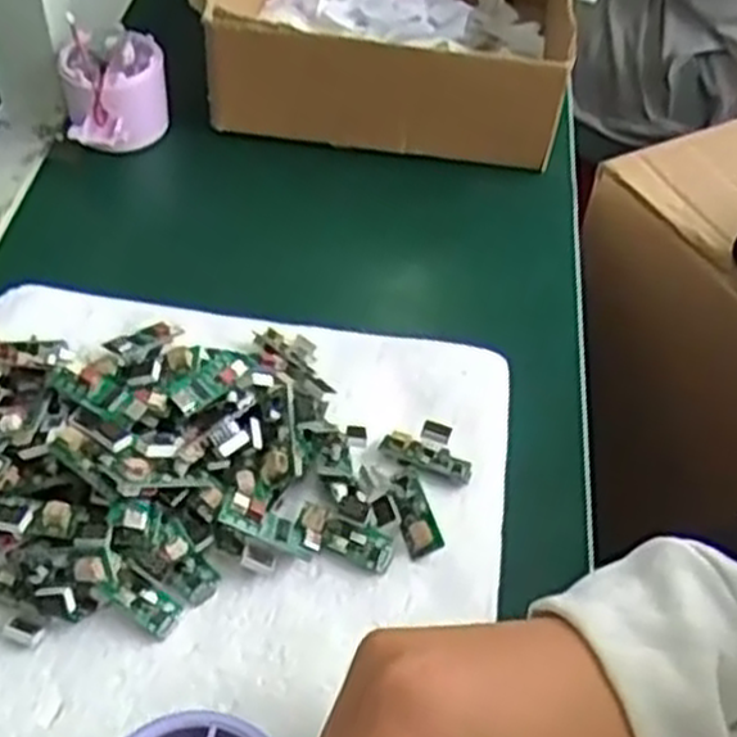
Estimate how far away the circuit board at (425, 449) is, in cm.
42.2
